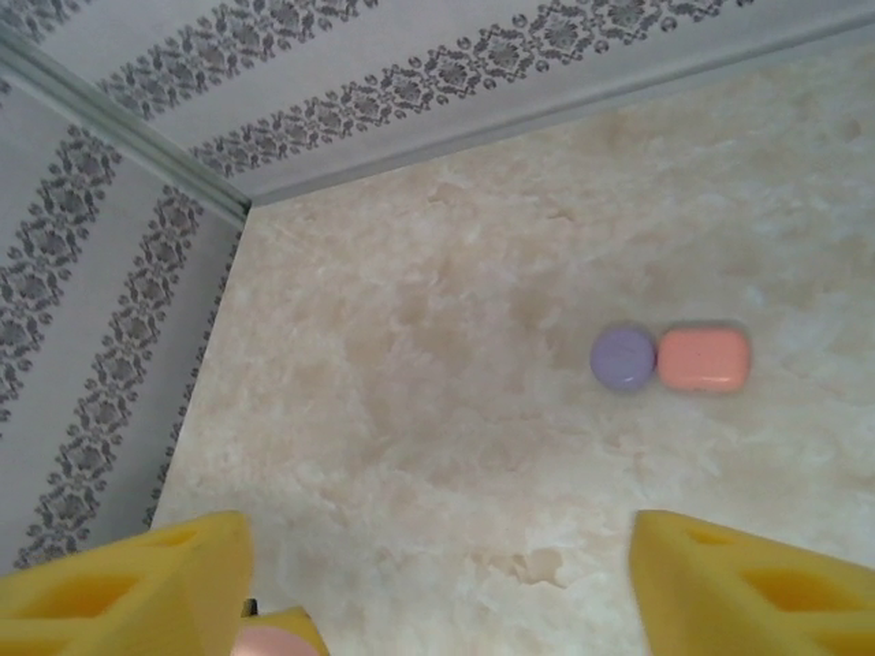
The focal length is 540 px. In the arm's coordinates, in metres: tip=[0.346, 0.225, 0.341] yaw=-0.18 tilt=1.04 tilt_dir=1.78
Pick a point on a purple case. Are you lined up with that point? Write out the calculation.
Purple case: at (625, 358)
Spot straight below the gripper: (717, 583)
Offset right in the picture ≈ -0.028 m
Offset up in the picture ≈ 0.155 m
Picture right, in the arm's axes = (cos(yaw), sin(yaw)) = (cos(-0.18), sin(-0.18)) = (0.984, -0.179)
Picture up, in the arm's axes = (-sin(yaw), cos(yaw)) = (0.179, 0.984)
Move = offset right × picture right + offset up × picture up = -0.028 × (0.984, -0.179) + 0.155 × (0.179, 0.984) = (0.000, 0.158) m
New position = tip + move = (0.346, 0.225) + (0.000, 0.158) = (0.346, 0.383) m
Length of the move = √(0.000² + 0.158²) = 0.158 m
Lined up (within 0.02 m)? 0.158 ≥ 0.02, so no
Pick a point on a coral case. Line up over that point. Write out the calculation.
Coral case: at (703, 358)
Spot straight below the gripper: (717, 583)
Offset right in the picture ≈ 0.025 m (as if seen from straight overhead; perspective puts the point's pixel left of the landing spot)
Offset up in the picture ≈ 0.143 m
Picture right, in the arm's axes = (cos(yaw), sin(yaw)) = (cos(-0.18), sin(-0.18)) = (0.984, -0.179)
Picture up, in the arm's axes = (-sin(yaw), cos(yaw)) = (0.179, 0.984)
Move = offset right × picture right + offset up × picture up = 0.025 × (0.984, -0.179) + 0.143 × (0.179, 0.984) = (0.050, 0.136) m
New position = tip + move = (0.346, 0.225) + (0.050, 0.136) = (0.396, 0.361) m
Length of the move = √(0.050² + 0.136²) = 0.145 m
Lined up before moving (within 0.02 m)? 0.145 ≥ 0.02, so no
